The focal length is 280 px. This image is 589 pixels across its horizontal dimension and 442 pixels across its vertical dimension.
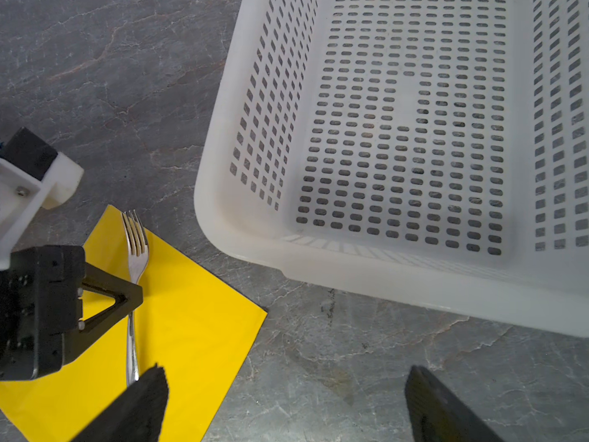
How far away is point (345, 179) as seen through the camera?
0.852 feet

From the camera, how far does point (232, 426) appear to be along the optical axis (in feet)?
0.744

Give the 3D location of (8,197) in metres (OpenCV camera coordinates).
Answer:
(-0.181, -0.014, 0.172)

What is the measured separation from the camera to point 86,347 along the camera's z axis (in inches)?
7.29

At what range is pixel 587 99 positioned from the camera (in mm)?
198

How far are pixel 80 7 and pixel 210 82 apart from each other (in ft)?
0.795

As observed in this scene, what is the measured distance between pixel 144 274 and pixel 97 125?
0.604 ft

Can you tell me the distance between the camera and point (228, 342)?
243mm

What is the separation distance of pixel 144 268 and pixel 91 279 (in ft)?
0.227

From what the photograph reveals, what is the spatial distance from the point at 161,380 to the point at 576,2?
0.356 metres

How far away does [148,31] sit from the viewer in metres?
0.348

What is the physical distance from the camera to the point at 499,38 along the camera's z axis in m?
0.278

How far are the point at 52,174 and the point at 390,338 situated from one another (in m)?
0.275

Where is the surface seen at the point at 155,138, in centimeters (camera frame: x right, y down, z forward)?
(-15.4, -8.5, 30.7)

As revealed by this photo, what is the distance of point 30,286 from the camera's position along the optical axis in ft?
0.489

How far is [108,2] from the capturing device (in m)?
0.372

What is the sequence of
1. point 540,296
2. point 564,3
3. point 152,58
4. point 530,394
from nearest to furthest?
point 540,296 → point 530,394 → point 564,3 → point 152,58

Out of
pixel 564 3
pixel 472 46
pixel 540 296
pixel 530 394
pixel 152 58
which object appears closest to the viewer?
pixel 540 296

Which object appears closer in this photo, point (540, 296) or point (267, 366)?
point (540, 296)

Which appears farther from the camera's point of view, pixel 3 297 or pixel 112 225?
pixel 112 225

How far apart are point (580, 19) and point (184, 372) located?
40.5 cm

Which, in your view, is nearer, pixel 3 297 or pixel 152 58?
pixel 3 297

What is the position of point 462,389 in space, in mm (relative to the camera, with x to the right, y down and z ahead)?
(125, 118, 215)
